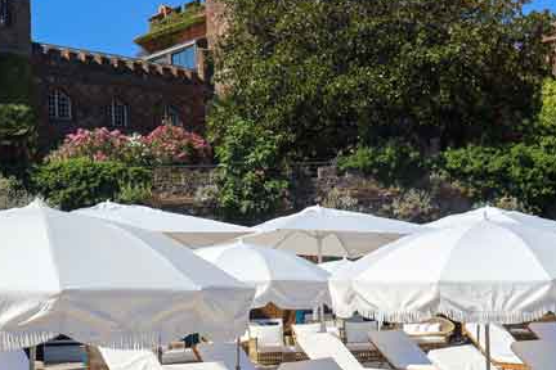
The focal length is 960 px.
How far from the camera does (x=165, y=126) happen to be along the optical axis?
31312mm

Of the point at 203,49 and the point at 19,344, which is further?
the point at 203,49

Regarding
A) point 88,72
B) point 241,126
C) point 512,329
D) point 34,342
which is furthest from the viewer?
point 88,72

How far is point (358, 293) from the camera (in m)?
7.15

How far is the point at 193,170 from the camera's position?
28.3m

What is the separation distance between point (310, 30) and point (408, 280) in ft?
74.9

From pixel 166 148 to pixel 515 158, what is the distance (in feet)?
33.7

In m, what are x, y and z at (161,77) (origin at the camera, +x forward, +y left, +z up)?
(37.03, 4.50, 4.16)

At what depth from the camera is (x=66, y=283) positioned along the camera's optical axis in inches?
165

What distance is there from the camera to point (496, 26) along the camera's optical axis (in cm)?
2894

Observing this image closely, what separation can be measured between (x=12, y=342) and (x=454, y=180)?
24.8 metres

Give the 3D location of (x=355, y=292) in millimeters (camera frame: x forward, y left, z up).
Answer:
(7187, -568, -791)

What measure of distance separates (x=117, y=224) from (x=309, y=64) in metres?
23.8

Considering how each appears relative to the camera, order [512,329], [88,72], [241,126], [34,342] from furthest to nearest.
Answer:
[88,72] > [241,126] > [512,329] > [34,342]

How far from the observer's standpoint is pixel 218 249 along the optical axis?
10.8 meters

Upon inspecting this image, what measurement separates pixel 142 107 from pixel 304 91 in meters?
9.72

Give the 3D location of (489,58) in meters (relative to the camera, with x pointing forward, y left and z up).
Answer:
(28.79, -6.14, 3.70)

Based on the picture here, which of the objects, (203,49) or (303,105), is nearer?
(303,105)

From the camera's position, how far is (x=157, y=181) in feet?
90.2

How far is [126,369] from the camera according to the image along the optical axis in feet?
34.7

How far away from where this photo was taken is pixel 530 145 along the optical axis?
2903 cm

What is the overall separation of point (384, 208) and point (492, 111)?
15.8 feet

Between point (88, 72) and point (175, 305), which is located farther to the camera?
point (88, 72)
